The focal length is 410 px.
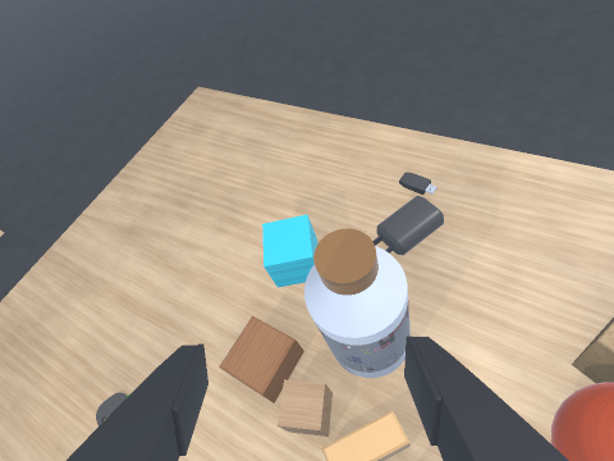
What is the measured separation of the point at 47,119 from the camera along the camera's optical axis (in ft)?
7.110

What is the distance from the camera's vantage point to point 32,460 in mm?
294

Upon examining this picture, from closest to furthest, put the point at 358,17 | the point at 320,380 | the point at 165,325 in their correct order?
the point at 320,380 → the point at 165,325 → the point at 358,17

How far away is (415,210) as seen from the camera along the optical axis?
31.5cm

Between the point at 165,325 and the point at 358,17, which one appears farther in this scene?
the point at 358,17

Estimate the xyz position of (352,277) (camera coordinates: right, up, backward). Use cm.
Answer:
(2.1, -2.1, -18.5)

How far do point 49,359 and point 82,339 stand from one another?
0.099ft

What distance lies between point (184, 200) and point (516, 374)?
31.9 cm

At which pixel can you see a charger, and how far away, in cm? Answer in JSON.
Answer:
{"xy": [409, 226], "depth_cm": 30.8}

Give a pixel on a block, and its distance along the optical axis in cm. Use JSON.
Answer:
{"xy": [370, 442], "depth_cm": 23.3}

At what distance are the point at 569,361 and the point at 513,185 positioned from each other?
142mm

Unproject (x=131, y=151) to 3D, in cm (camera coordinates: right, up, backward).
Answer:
(-80.0, 35.7, -184.6)

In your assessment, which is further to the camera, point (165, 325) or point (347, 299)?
point (165, 325)

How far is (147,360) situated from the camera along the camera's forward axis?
12.49 inches

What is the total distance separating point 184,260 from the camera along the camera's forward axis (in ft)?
1.192

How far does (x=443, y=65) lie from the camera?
5.518 ft

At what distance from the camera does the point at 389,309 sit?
8.04 inches

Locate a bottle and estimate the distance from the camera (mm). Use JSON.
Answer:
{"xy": [358, 302], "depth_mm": 198}

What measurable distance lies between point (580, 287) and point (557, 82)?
1.535 metres

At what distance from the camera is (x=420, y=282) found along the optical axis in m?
0.301
